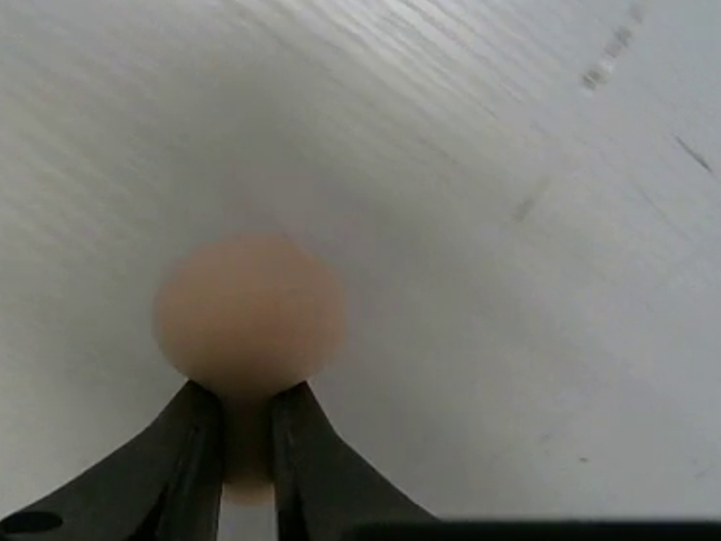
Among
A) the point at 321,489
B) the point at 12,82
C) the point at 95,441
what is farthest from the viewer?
the point at 95,441

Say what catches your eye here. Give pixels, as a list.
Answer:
- peach egg-shaped sponge (248, 308)

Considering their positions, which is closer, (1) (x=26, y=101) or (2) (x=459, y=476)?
(1) (x=26, y=101)

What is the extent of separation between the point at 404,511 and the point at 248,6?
0.119m

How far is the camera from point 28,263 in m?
0.174

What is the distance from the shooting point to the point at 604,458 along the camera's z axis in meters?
0.206

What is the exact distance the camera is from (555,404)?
0.200 m

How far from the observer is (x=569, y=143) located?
0.180 meters

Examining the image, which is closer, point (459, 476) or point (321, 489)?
point (321, 489)

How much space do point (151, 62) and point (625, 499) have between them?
16.6 centimetres

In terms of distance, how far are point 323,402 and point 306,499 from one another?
0.365 feet

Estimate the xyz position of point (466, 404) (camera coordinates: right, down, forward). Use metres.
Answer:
(0.027, 0.035, 0.197)

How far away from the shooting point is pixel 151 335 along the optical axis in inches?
7.18

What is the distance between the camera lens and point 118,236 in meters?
0.174

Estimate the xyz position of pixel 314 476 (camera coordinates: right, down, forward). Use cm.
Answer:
(-0.6, 2.5, 8.9)

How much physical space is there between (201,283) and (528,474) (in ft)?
0.332

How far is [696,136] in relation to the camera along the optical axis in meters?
0.183

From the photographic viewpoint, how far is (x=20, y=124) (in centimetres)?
16.4
